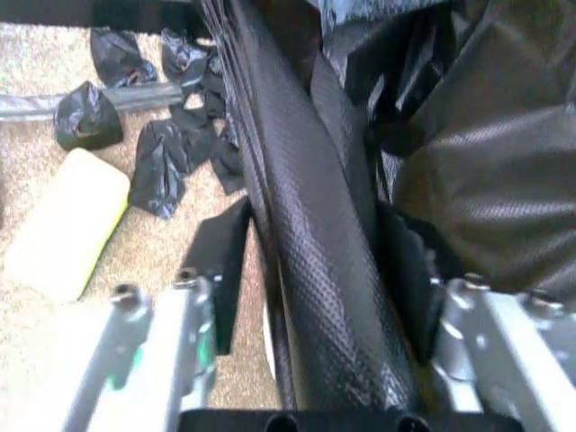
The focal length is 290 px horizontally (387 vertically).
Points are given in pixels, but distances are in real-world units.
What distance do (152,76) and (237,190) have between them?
6.40 inches

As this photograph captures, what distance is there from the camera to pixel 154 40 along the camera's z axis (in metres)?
0.41

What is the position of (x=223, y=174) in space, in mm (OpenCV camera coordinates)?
(-82, -44, 387)

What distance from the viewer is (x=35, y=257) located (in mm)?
306

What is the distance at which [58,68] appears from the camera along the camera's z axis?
37.6 centimetres

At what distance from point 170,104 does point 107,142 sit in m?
0.09

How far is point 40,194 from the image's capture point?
0.35m

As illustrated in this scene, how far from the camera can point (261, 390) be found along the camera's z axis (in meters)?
0.34

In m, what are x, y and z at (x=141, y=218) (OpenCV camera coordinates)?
(-0.178, 0.000, 0.360)

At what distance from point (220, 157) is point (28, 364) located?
27.6cm

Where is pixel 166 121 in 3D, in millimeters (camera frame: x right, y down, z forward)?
(-155, -95, 380)

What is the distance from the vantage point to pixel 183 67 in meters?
0.40

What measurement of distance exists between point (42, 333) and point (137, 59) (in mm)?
276

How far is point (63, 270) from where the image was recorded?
310 millimetres

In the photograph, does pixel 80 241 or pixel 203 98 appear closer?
pixel 80 241

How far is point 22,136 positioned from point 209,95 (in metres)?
0.23

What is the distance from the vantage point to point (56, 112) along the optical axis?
0.32 m

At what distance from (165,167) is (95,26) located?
18.4cm

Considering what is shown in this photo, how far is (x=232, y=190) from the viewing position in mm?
388
